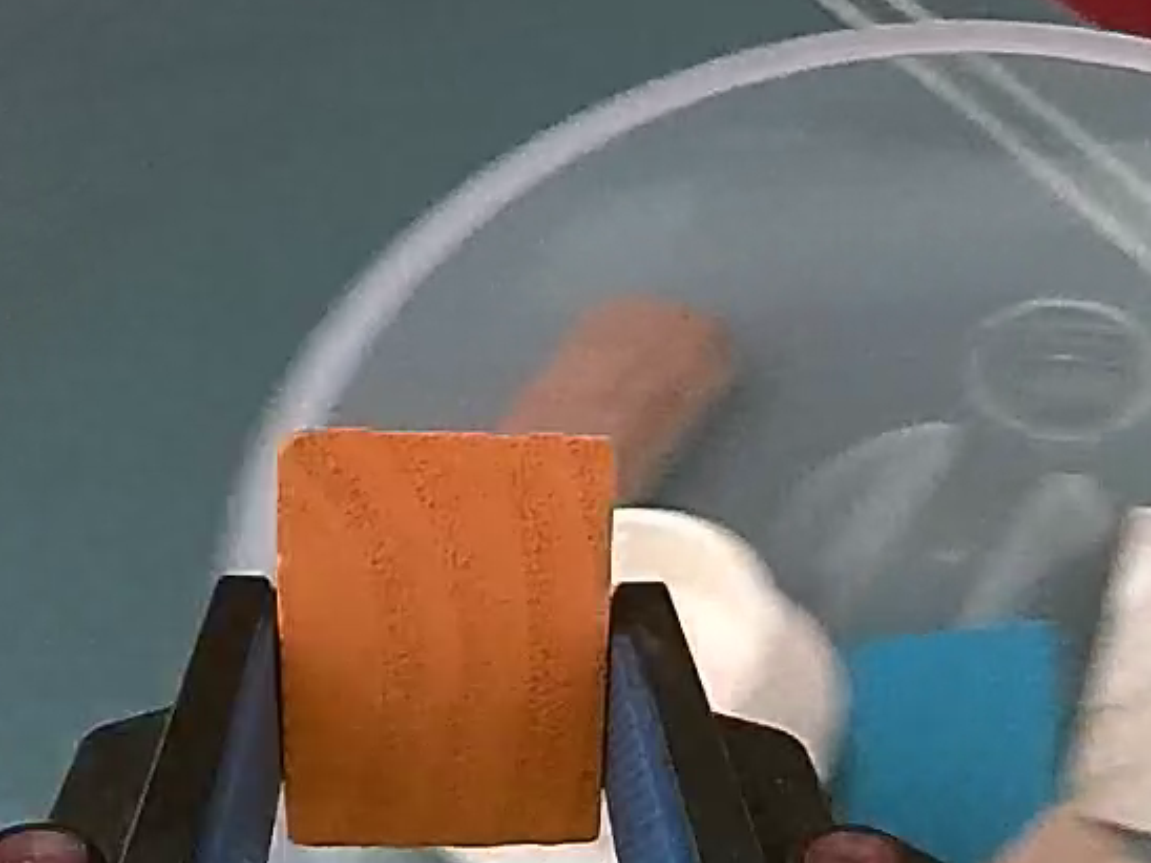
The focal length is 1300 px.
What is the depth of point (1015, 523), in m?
0.20
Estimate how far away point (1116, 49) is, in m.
0.23
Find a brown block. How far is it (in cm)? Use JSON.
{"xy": [446, 574], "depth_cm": 11.0}
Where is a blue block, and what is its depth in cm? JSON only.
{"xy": [958, 714], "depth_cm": 15.6}
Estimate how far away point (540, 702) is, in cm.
10.9
